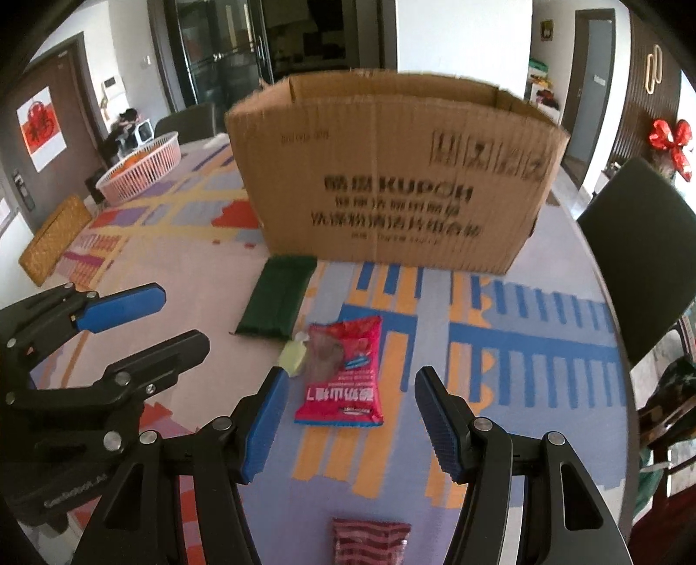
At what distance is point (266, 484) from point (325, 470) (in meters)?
0.04

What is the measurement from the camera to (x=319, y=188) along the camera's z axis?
0.18m

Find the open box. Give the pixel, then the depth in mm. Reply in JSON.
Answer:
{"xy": [391, 173], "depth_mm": 161}

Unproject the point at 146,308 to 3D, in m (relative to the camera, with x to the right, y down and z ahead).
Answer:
(-0.120, 0.005, 0.123)

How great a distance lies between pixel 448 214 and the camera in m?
0.18

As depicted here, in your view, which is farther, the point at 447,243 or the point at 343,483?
the point at 447,243

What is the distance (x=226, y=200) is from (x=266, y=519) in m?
0.39

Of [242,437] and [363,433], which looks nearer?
[242,437]

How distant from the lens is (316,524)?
0.12 m

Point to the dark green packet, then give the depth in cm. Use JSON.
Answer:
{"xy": [278, 299], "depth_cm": 21.5}

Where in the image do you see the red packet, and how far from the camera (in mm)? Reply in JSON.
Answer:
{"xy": [343, 373], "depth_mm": 169}

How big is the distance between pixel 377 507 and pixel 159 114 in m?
2.37

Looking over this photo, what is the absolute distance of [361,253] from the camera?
23.4cm

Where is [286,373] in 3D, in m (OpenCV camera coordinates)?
(-0.029, 0.033, 0.115)

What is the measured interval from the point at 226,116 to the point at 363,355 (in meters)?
0.19

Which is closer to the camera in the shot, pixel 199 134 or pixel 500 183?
pixel 500 183

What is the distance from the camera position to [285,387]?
0.11 meters

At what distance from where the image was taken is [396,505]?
128mm

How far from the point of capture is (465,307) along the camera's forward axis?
21.1 centimetres

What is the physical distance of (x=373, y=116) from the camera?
12.9 cm

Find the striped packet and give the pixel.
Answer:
(370, 539)
